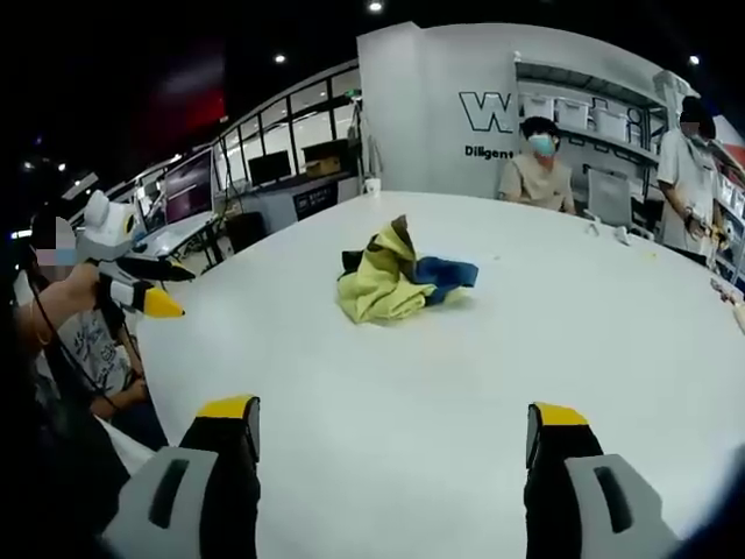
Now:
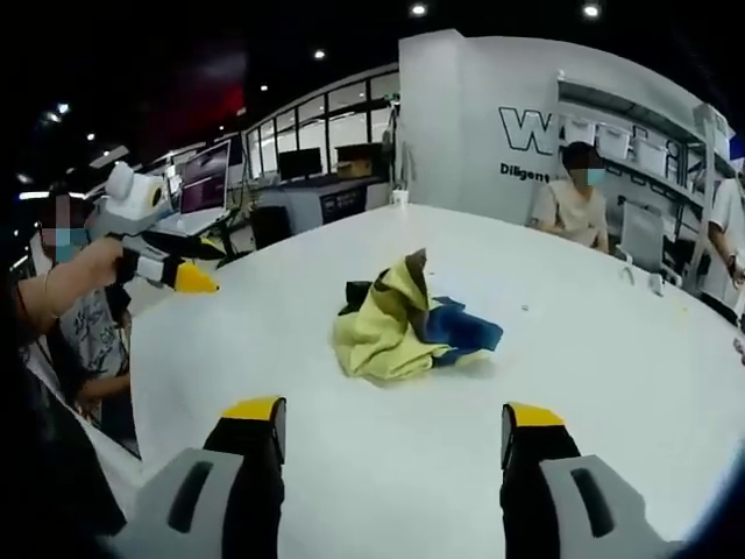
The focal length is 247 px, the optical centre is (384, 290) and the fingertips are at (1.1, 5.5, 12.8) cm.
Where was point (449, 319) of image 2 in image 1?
[433, 266]
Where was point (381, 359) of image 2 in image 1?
[382, 303]
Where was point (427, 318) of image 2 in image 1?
[415, 266]
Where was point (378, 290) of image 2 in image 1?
[372, 251]
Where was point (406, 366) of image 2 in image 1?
[404, 304]
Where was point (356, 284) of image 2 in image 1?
[351, 253]
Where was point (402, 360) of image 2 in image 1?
[399, 300]
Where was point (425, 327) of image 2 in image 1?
[415, 273]
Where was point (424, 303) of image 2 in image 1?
[411, 255]
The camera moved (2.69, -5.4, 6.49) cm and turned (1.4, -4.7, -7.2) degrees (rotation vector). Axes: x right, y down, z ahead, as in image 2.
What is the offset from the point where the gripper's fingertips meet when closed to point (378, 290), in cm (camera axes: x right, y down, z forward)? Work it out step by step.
Same point in image 1: (372, 251)
Lens distortion: small
With the camera's turn undone = (372, 251) rotated by (-1.4, 4.7, 7.2) degrees = (397, 257)
Parallax in y = 257 − 290 = -33 px
Pixels from centre = 257 − 290 = -33 px
Depth = (focal length × move down − pixels from centre × move ahead) ÷ parallax = (247 × (-5.4) − (-33) × 6.49) ÷ (-33) = (-1333.8 − (-214.17)) ÷ (-33) = -1119.63 ÷ (-33) = 33.9 cm
Right of the camera = (x − centre x) × depth ÷ focal length = (378 − 384) × 33.9 ÷ 247 = -0.8 cm
Down from the camera = (y − centre y) × depth ÷ focal length = (290 − 290) × 33.9 ÷ 247 = 0.0 cm
Offset = (right, down, depth) − fingertips = (-0.8, 0.0, 33.9) − (1.1, 5.5, 12.8) = (-1.9, -5.5, 21.1) cm
Would closing now pinch that exact spot? no
